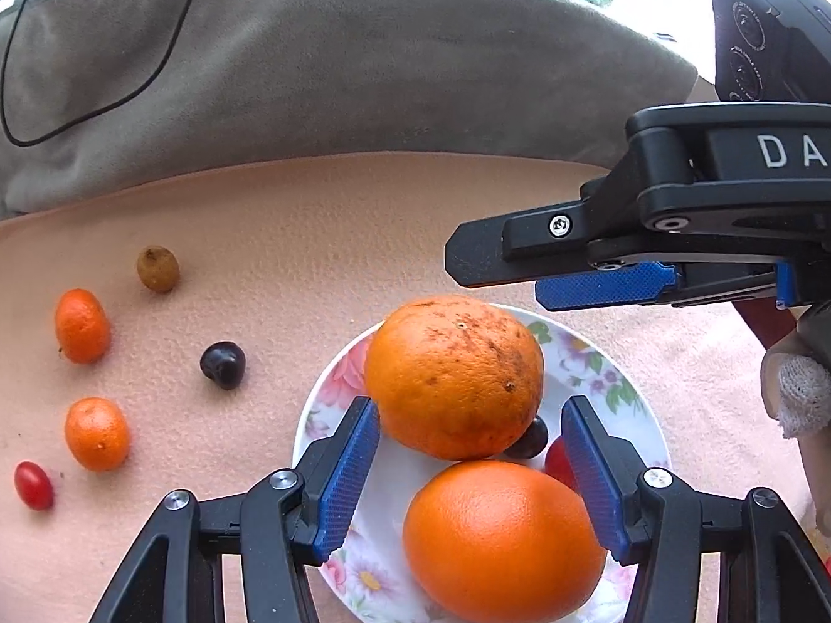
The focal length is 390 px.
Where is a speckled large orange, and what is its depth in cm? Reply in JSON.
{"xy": [455, 375], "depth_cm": 13.1}
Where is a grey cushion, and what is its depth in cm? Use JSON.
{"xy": [303, 51], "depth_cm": 19.3}
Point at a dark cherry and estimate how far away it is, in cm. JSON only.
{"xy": [223, 365], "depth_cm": 15.7}
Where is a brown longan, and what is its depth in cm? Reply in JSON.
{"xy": [157, 269], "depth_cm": 16.8}
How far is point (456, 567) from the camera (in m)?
0.099
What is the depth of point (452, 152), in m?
0.336
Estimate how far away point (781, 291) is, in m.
0.083
